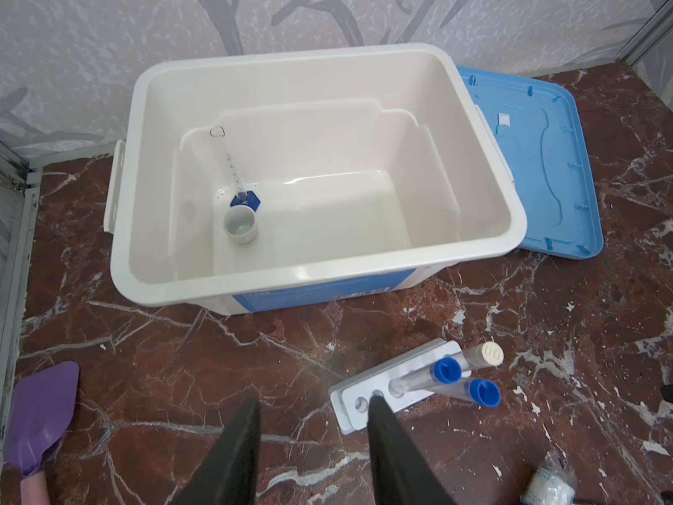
At what distance from the camera does the point at x=252, y=156 appear? A rough figure will do. 38cm
Estimate how far from the lens the point at x=94, y=426 is. A rough figure will do. 30cm
Between the point at x=637, y=186 and the point at x=409, y=459, what's closest to the camera? the point at x=409, y=459
